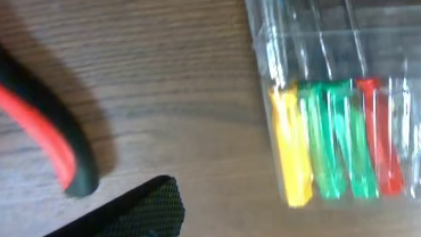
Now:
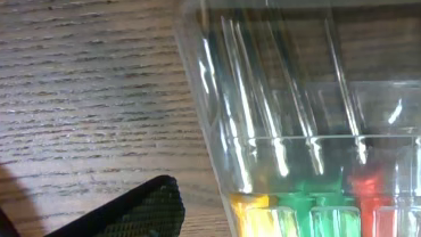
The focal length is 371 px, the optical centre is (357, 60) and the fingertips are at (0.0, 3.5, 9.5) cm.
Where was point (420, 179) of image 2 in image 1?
[407, 67]
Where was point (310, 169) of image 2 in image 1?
[326, 72]
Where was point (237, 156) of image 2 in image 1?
[275, 54]
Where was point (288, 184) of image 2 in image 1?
[311, 84]
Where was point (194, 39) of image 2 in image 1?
out of view
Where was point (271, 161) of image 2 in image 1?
[298, 61]
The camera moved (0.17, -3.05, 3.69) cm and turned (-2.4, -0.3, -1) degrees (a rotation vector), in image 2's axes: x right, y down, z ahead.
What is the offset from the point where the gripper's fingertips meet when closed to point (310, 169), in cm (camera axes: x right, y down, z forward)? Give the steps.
Same point in image 1: (326, 72)
Lens distortion: small
With the camera's turn undone = (326, 72) rotated by (2.4, 0.3, 1) degrees = (328, 56)
Shift in y = 56 - 169 = -113 px
Pixels from centre = 56 - 60 = -4 px
Depth = (focal length * move down - pixels from centre * move ahead) / shift = (371 * (-3.05) - (-4) * 3.69) / (-113) = (-1131.55 - (-14.76)) / (-113) = -1116.79 / (-113) = 9.9 cm
Right of the camera = (x - centre x) * depth / focal length = (310 - 357) * 9.9 / 371 = -1.3 cm
Down from the camera = (y - centre y) * depth / focal length = (169 - 60) * 9.9 / 371 = 2.9 cm
From the fingertips = (right, down, depth) - fingertips = (-1.3, 2.9, 9.9) - (0.0, 3.5, 9.5) = (-1.3, -0.6, 0.4) cm
Between the fingers? maybe
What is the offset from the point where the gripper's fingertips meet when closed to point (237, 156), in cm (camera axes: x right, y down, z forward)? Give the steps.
Same point in image 1: (275, 54)
Lens distortion: small
With the camera's turn undone = (275, 54) rotated by (2.4, 0.3, 1) degrees = (277, 37)
Shift in y = 37 - 156 = -119 px
Pixels from centre = 37 - 60 = -23 px
Depth = (focal length * move down - pixels from centre * move ahead) / shift = (371 * (-3.05) - (-23) * 3.69) / (-119) = (-1131.55 - (-84.87)) / (-119) = -1046.68 / (-119) = 8.8 cm
Right of the camera = (x - centre x) * depth / focal length = (237 - 357) * 8.8 / 371 = -2.8 cm
Down from the camera = (y - centre y) * depth / focal length = (156 - 60) * 8.8 / 371 = 2.3 cm
From the fingertips = (right, down, depth) - fingertips = (-2.8, 2.3, 8.8) - (0.0, 3.5, 9.5) = (-2.8, -1.2, -0.7) cm
Between the fingers? maybe
